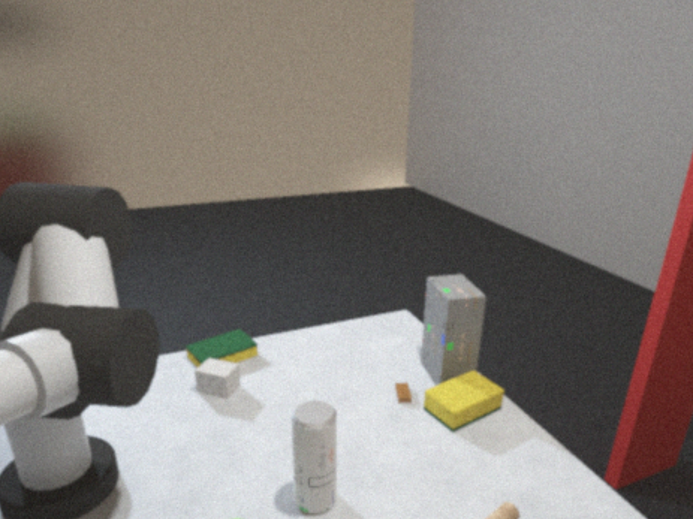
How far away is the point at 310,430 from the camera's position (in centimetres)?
60.4

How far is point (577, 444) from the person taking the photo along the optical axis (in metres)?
2.046

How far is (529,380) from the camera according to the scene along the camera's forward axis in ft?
8.073

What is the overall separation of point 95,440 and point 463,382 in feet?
1.752

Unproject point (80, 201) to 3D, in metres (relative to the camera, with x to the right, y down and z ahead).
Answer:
(-0.300, -0.064, 0.643)

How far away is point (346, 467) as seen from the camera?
2.387 feet

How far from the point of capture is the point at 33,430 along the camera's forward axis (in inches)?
24.27

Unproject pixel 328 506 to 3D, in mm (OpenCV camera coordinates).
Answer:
(-21, 302, 653)

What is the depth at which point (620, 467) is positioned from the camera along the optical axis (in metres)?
1.794

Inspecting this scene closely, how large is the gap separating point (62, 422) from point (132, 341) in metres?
0.171

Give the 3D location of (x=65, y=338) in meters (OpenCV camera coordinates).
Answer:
(-0.262, 0.075, 0.525)

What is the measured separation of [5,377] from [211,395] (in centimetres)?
43.1

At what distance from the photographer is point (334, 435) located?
625 mm

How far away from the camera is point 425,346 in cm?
94.2

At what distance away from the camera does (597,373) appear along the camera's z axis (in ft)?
8.273
